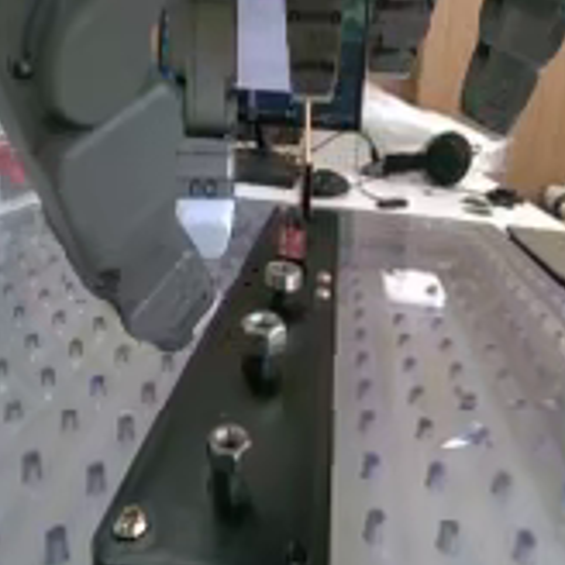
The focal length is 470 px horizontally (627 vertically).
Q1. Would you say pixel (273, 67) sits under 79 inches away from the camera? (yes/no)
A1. Yes.

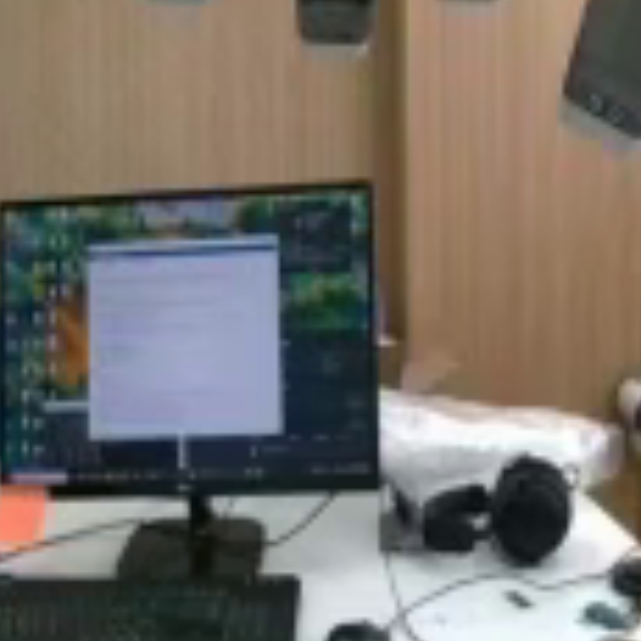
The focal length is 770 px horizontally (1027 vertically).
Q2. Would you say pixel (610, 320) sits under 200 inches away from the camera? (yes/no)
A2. Yes.

